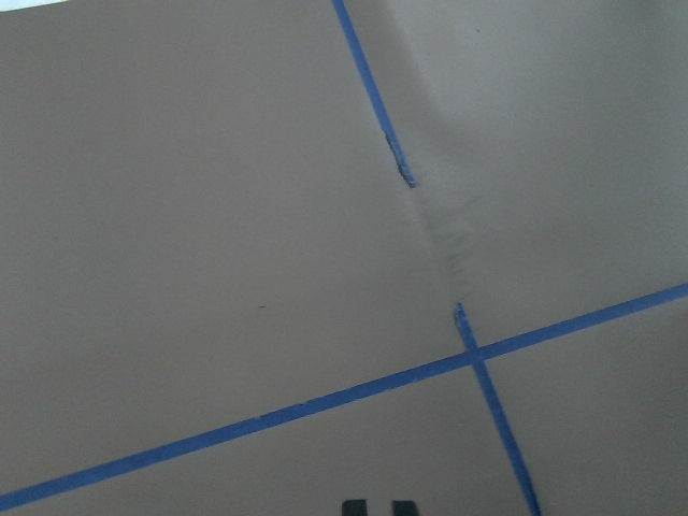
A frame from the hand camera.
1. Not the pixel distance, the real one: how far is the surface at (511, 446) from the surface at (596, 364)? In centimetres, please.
Looks like 9.4 centimetres.
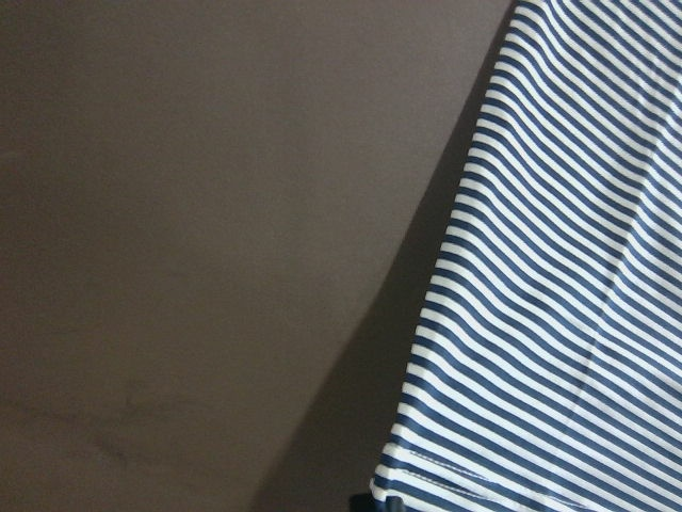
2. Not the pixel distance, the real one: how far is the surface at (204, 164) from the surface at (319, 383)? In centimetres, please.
Looks like 8.8 centimetres.
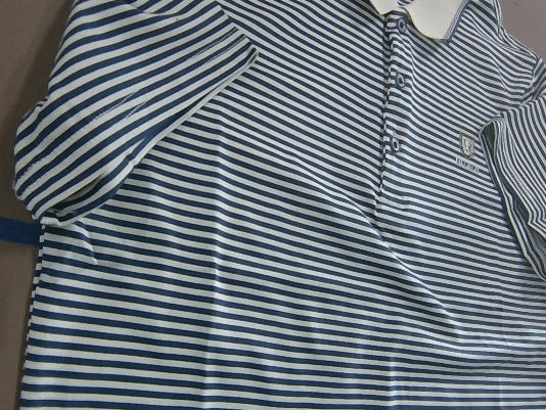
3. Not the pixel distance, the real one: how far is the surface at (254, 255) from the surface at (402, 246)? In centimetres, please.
Looks like 12.8 centimetres.
